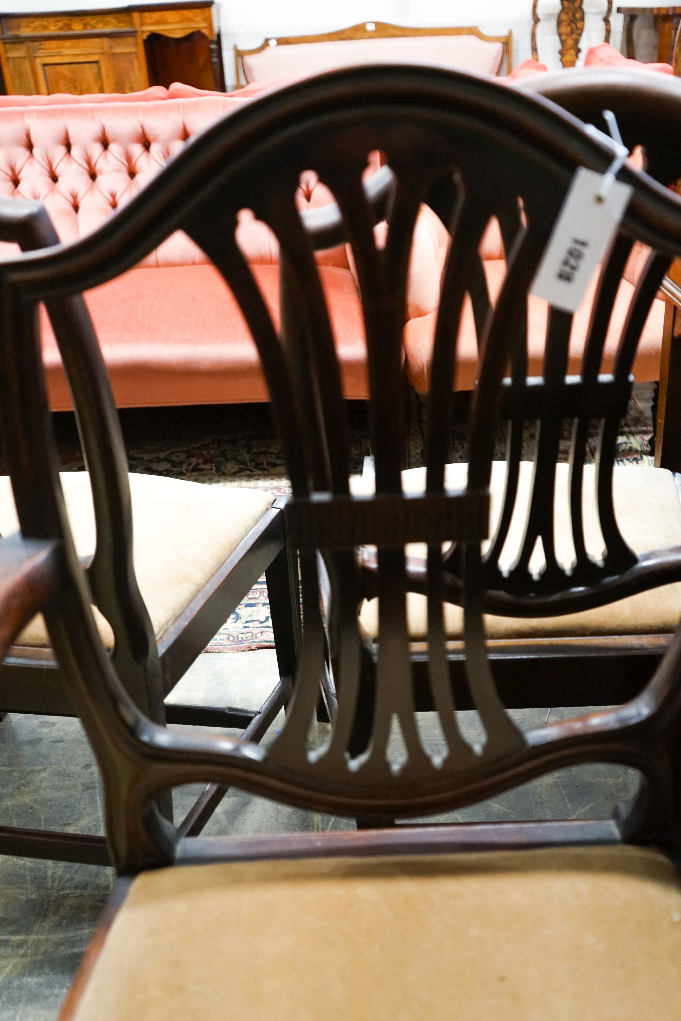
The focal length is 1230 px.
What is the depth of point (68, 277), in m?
1.257
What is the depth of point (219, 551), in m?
1.786
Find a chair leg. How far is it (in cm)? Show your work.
Pixel: (285, 610)
Opposite edges: (284, 546), (288, 676)
Size in pixels = √((288 - 284)² + (676 - 546)²) = 130 px
True size ≈ 21.4 cm
Depth = focal length · true size / size in pixels = 1230 · 21.4 / 130 = 202.5 cm
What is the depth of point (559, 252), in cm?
123.8
